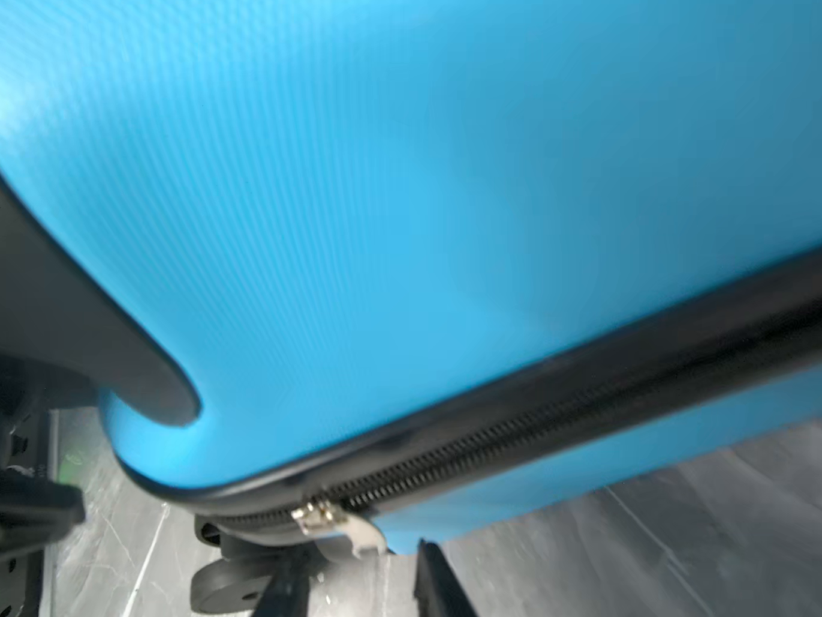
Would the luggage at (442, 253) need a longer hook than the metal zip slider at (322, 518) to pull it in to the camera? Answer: no
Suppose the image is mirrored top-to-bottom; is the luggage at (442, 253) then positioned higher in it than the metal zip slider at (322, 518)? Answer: no
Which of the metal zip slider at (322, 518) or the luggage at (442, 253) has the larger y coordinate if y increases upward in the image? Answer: the luggage
